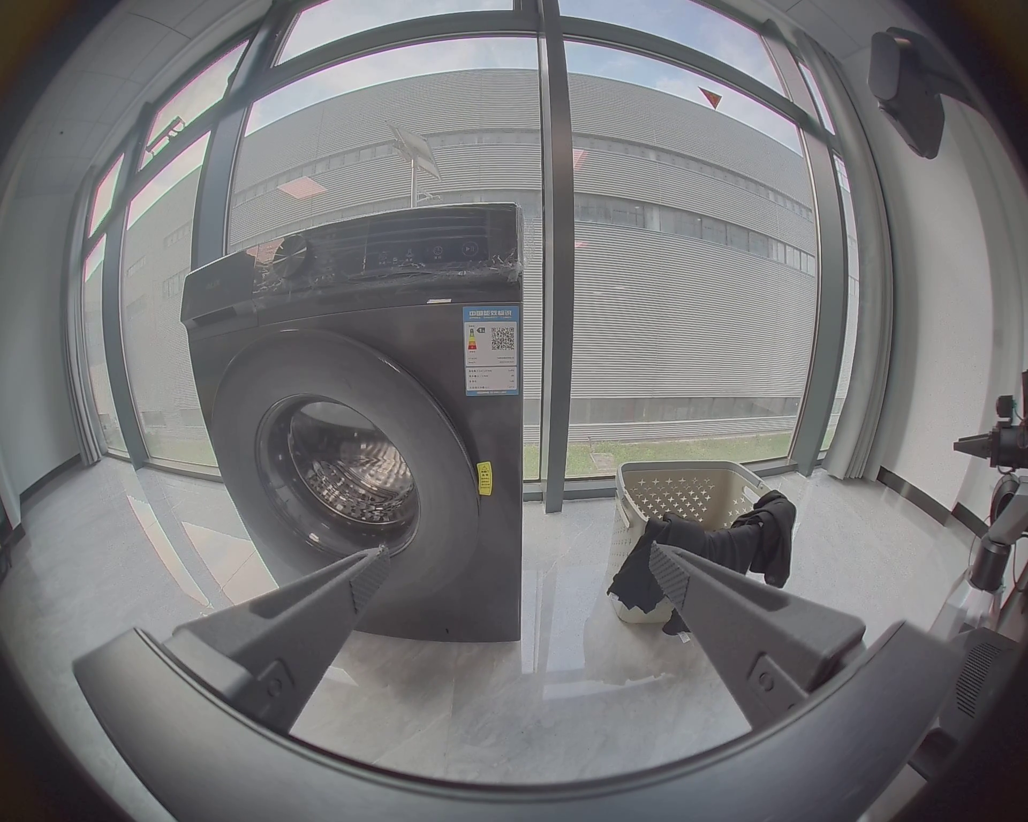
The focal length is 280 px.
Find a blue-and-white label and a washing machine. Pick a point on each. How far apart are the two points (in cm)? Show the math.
Blue-and-white label: pixel (490, 332), depth: about 32.0 cm
Washing machine: pixel (355, 352), depth: about 28.7 cm
Gap in the image plane: about 15.5 cm
Depth gap = 32.0 - 28.7 = 3.3 cm
Straight-line distance = sqrt(gap in the image plane^2 + depth gap^2) = sqrt(15.5^2 + 3.3^2) = 15.8 cm
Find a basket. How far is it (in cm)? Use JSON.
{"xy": [712, 492], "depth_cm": 66.7}
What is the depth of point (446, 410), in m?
0.35
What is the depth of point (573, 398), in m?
1.04
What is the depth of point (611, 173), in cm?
76.9
